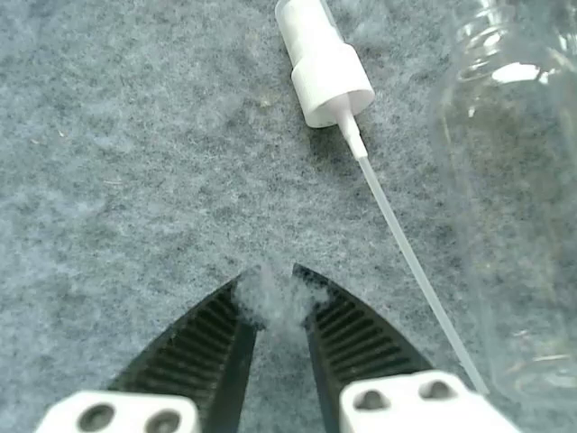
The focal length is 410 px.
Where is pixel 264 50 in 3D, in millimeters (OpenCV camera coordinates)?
(-8, -59, 145)

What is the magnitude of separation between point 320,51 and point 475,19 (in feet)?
0.201

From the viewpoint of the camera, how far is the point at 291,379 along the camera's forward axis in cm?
13.6

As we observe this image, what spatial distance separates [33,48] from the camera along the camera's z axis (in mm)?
149

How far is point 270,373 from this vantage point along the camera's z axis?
0.137 metres

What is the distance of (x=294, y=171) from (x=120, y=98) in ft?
0.222

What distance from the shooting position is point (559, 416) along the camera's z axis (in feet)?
0.428

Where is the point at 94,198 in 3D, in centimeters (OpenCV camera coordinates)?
(-6.8, -0.6, 14.3)

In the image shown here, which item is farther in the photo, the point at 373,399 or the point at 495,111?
the point at 495,111

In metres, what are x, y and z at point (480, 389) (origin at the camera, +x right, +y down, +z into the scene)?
(0.061, 0.055, 0.130)

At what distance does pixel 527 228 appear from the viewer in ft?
0.445

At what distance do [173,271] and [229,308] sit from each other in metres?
0.032

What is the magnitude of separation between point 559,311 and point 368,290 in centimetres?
6.2

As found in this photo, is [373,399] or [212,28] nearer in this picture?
[373,399]

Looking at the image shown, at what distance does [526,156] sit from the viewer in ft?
0.452

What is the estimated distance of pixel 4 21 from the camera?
15.1cm

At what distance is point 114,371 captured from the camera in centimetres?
13.8

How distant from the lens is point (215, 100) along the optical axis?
144 millimetres

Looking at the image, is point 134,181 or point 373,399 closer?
point 373,399

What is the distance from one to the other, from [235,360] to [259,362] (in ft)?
0.123

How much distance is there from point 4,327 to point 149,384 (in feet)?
0.290
